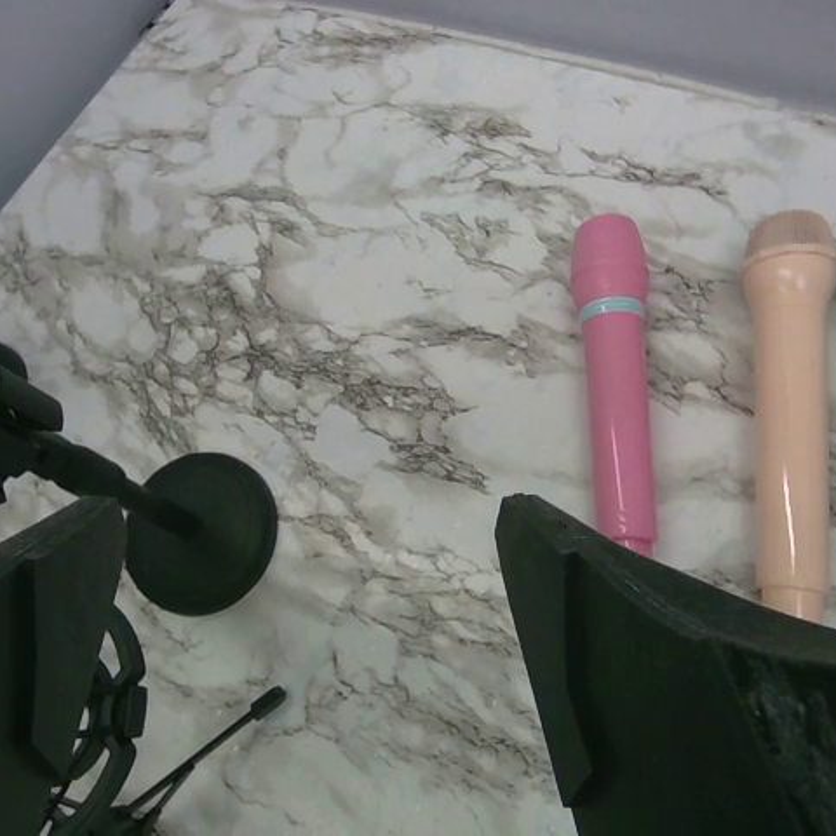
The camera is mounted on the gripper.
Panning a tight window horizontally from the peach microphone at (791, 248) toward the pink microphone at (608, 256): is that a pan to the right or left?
left
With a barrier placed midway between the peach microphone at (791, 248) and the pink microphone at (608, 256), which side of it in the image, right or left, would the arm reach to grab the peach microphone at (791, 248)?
right
